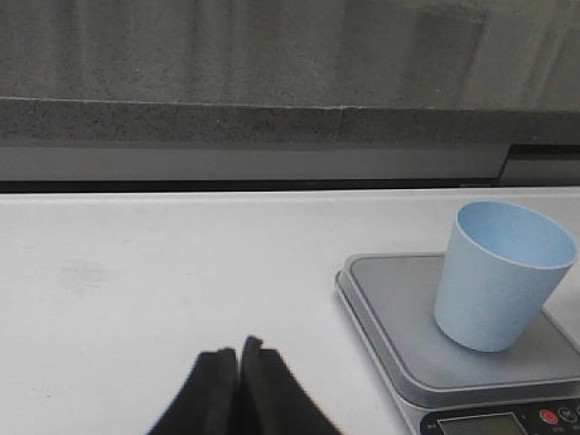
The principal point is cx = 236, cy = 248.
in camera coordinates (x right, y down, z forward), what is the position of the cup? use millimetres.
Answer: (166, 23, 384)
